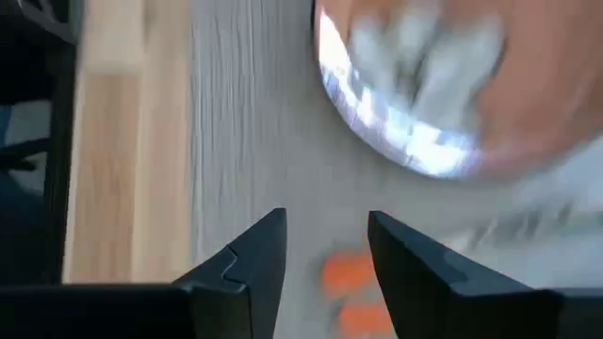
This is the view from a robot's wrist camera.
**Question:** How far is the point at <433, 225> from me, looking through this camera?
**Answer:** Looks like 21.2 cm.

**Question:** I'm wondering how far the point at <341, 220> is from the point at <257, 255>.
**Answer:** Somewhere around 15.4 cm.

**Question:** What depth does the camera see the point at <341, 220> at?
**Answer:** That's 21.7 cm.

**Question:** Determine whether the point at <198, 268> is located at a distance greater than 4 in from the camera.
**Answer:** no

